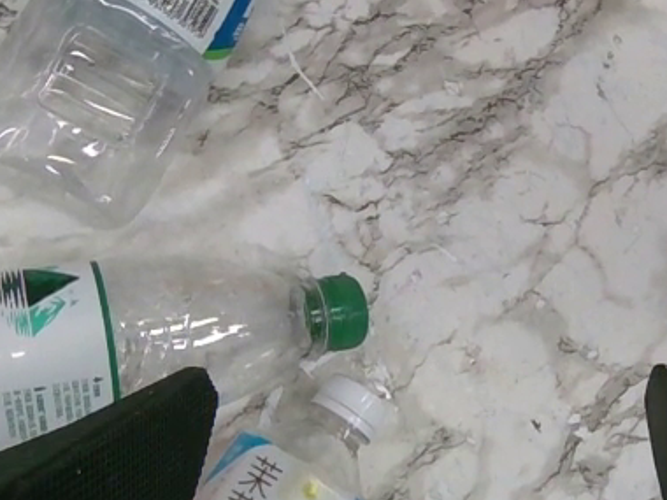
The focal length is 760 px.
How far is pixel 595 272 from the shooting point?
1.369 feet

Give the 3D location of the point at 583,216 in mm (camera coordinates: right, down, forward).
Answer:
(142, -19, 417)

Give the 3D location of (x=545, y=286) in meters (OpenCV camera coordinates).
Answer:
(0.116, 0.020, 0.404)

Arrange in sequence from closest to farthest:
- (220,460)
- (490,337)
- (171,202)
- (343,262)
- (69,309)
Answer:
(69,309)
(220,460)
(171,202)
(343,262)
(490,337)

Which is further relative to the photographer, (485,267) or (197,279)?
(485,267)

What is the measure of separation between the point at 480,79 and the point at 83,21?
0.672ft

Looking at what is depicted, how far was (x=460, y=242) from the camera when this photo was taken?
38.7cm

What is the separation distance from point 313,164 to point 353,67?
5.3 cm

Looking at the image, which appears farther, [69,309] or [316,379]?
[316,379]

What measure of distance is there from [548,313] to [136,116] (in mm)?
238

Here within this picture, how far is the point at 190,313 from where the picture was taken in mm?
298

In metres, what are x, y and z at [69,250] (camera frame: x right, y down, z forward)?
(-0.103, 0.001, 0.324)

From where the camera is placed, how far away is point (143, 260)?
0.33 metres

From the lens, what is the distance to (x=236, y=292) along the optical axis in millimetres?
325

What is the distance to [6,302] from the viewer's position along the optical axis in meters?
0.26

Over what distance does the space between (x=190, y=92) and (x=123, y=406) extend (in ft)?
0.60

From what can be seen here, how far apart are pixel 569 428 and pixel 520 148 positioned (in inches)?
6.17

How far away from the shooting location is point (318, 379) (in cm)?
35.5

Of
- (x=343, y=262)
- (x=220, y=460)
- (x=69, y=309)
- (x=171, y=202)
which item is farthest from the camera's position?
(x=343, y=262)

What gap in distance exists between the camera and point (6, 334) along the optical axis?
256mm

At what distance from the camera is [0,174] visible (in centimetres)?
29.7

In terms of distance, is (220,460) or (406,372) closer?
(220,460)

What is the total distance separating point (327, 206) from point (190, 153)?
0.07 meters
